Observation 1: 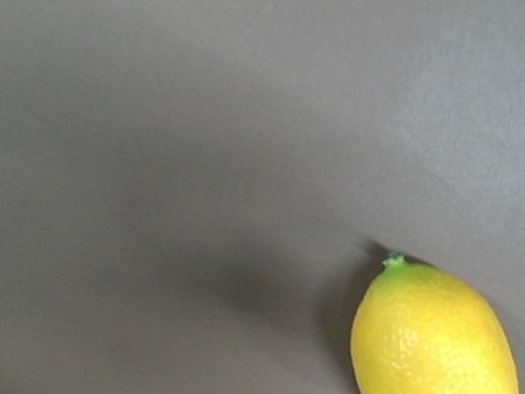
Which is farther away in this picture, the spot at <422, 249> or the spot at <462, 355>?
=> spot at <422, 249>
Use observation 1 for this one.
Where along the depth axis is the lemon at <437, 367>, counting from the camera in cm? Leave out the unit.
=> 21.6
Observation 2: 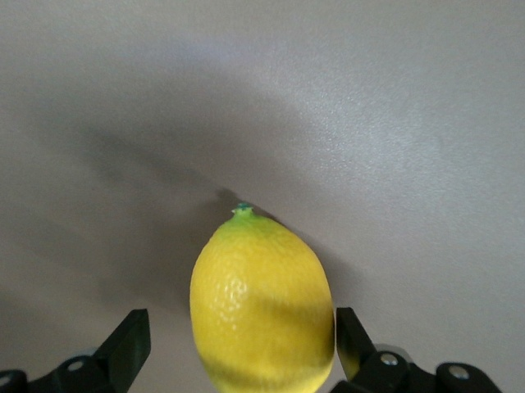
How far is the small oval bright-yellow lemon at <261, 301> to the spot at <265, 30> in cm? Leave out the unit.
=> 11.5
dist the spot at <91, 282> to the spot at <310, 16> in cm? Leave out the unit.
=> 17.1
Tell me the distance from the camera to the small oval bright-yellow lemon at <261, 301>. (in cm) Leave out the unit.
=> 12.0
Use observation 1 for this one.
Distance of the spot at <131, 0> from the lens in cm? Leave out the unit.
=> 27.4
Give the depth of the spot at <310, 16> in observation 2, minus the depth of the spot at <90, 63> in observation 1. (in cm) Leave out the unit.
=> -14.2
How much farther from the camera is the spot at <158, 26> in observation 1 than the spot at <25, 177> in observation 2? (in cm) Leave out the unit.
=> 11.4
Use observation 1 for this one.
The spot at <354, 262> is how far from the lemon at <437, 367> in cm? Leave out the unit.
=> 6.7
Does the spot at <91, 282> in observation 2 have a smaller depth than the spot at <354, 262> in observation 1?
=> yes
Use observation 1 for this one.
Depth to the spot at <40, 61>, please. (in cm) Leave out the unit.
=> 28.4
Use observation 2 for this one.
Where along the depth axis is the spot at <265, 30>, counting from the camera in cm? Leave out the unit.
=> 14.0
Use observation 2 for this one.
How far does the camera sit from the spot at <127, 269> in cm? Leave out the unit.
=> 16.7
